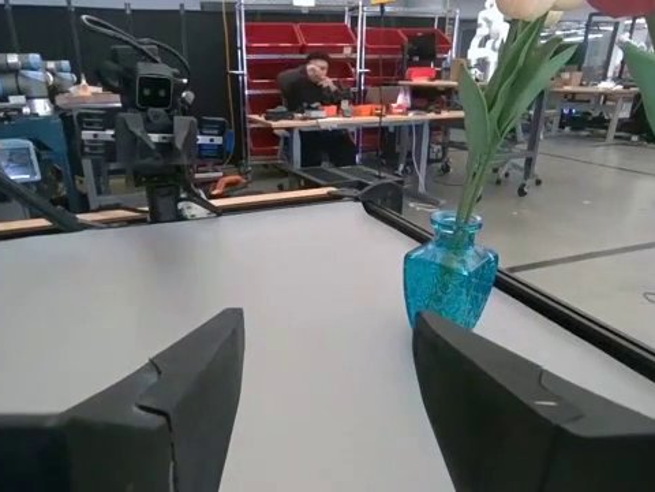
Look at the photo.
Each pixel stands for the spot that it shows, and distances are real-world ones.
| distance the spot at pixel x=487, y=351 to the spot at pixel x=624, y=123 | 277.0 inches |
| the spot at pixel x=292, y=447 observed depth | 12.3 inches |
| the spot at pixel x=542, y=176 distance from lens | 176.7 inches |
